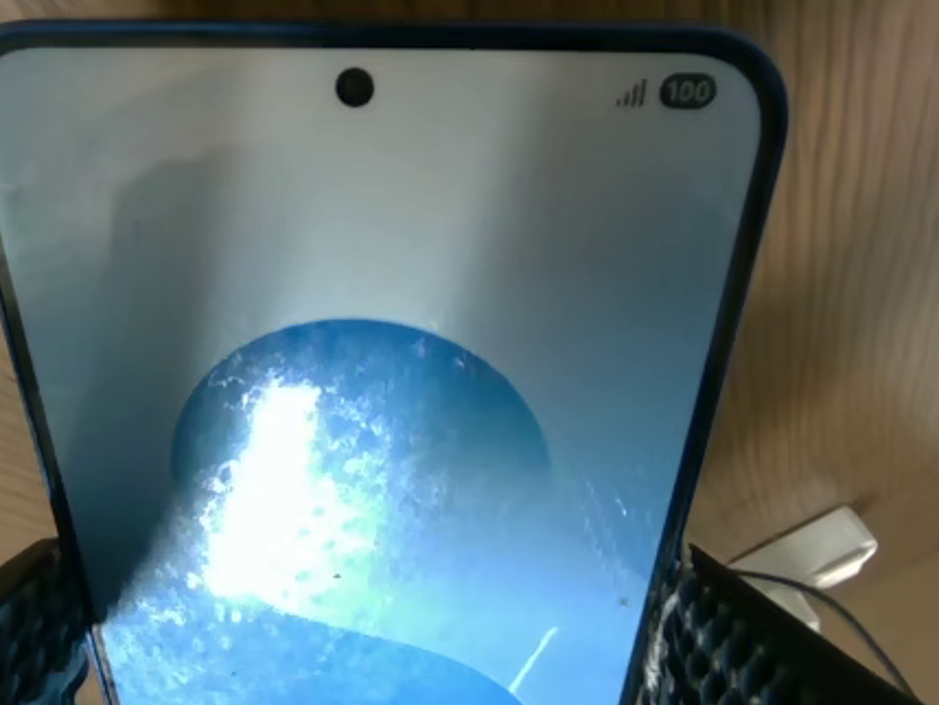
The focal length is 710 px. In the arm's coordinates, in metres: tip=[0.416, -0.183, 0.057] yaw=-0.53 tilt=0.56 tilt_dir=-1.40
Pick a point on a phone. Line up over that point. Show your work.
Phone: at (371, 244)
Spot straight below the gripper: (365, 585)
Gap right in the image ~ 0.006 m
Gap up in the image ~ 0.047 m
Image right, in the arm's axes = (cos(yaw), sin(yaw)) = (cos(-0.53), sin(-0.53)) = (0.863, -0.506)
Image up, in the arm's axes = (-sin(yaw), cos(yaw)) = (0.506, 0.863)
Move = gap right * image right + gap up * image up = 0.006 * (0.863, -0.506) + 0.047 * (0.506, 0.863) = (0.029, 0.038) m
Goal = tip + move = (0.416, -0.183) + (0.029, 0.038) = (0.445, -0.145) m
Length of the move = sqrt(0.029**2 + 0.038**2) = 0.048 m
Already lined up (within 0.02 m)? 0.048 >= 0.02, so no
